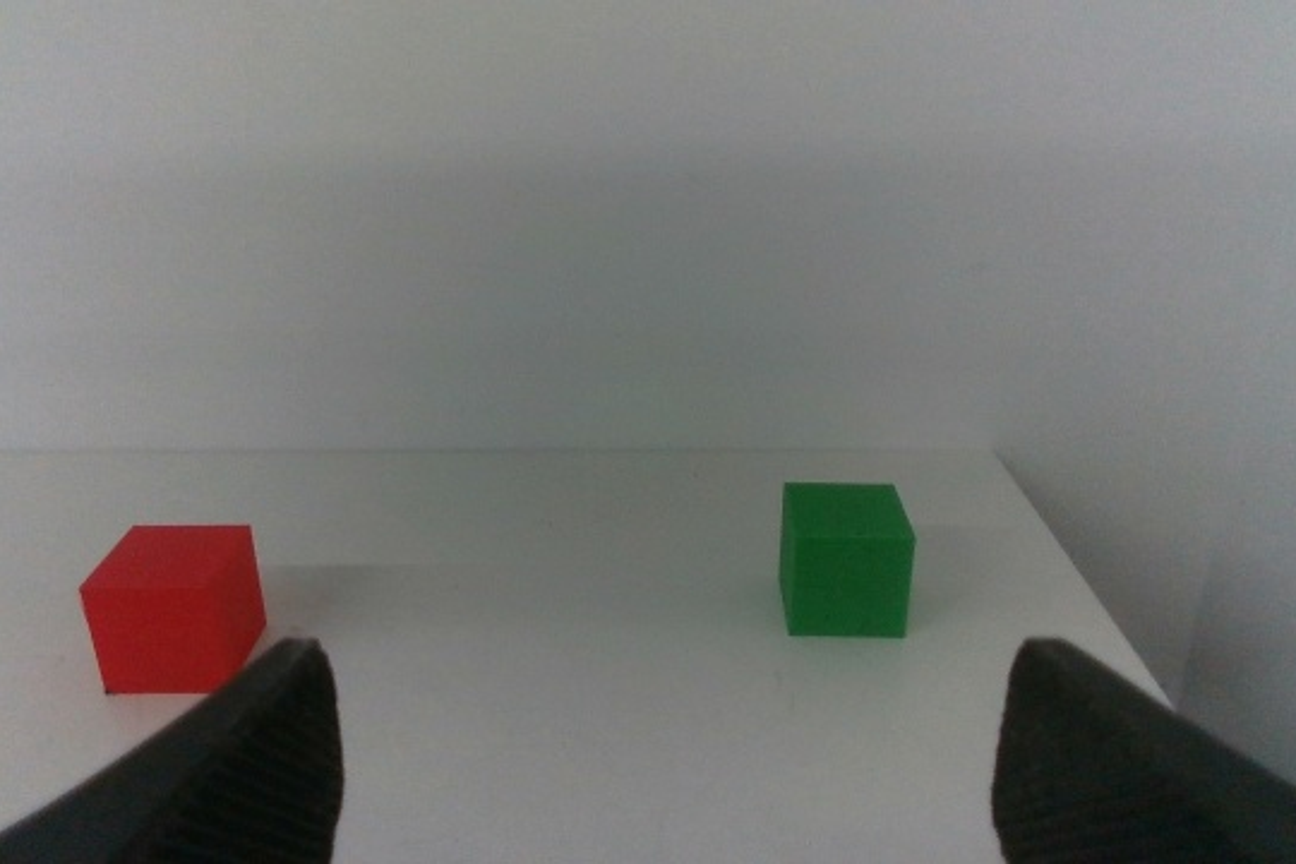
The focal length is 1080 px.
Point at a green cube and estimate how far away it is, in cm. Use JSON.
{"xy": [848, 541], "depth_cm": 45.2}
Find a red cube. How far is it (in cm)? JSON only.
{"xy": [171, 598], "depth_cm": 42.9}
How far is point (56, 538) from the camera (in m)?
0.54
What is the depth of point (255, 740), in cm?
9.4
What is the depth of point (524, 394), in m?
0.64
